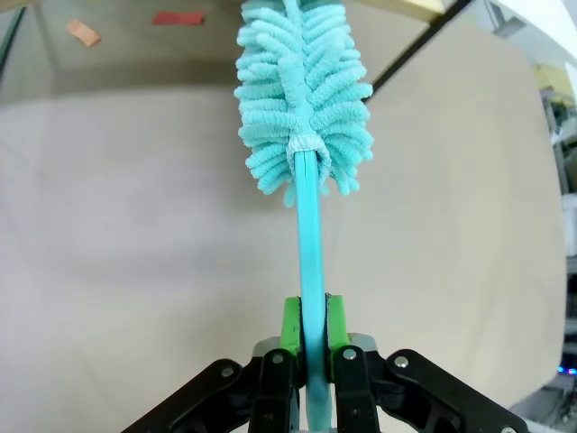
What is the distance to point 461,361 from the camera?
1.094 ft

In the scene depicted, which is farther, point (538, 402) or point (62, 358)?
point (538, 402)

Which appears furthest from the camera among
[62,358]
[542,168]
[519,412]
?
[519,412]

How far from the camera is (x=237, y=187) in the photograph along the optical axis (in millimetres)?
285

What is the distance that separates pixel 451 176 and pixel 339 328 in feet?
0.996

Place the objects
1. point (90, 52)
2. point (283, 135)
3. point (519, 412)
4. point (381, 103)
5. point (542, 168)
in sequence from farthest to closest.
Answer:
point (519, 412) → point (542, 168) → point (381, 103) → point (90, 52) → point (283, 135)

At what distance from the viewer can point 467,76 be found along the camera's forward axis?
0.388 meters

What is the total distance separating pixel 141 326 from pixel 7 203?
0.175 m

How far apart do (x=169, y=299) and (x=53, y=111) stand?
0.702ft

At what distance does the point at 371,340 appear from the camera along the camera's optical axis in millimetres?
116

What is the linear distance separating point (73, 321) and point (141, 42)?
0.899 ft

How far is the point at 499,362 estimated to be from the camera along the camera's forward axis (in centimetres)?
35.3

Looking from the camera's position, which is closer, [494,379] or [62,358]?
[62,358]

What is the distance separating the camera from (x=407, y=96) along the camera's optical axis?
1.144 ft

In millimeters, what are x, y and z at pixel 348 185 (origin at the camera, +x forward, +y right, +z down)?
(160, 28, -18)

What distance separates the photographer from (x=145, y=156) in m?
0.265

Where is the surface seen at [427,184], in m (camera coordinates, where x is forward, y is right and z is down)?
(0.341, 0.151, -0.041)

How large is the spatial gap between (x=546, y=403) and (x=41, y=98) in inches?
115.29

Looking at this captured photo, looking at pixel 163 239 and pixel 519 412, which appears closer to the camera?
pixel 163 239

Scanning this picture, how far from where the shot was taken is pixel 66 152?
245 mm

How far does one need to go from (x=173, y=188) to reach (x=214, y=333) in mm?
129

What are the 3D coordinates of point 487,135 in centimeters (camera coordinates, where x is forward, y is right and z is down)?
(38.2, 26.8, -11.8)

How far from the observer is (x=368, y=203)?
1.042 feet
